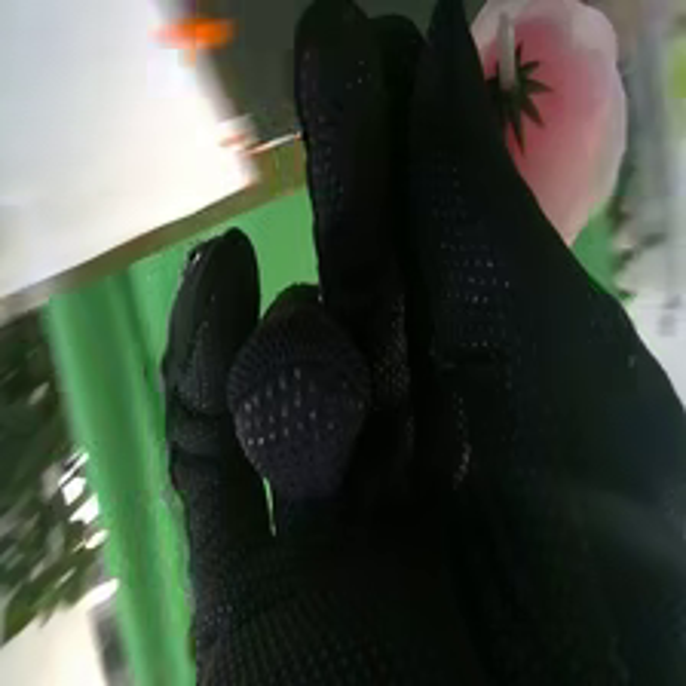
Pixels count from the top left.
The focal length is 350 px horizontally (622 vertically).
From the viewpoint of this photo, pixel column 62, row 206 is 28.0 cm away.
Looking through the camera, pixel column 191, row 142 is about 27.8 cm away.
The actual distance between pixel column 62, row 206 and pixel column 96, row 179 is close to 3.6 cm.
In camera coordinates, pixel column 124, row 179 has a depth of 28.8 cm.
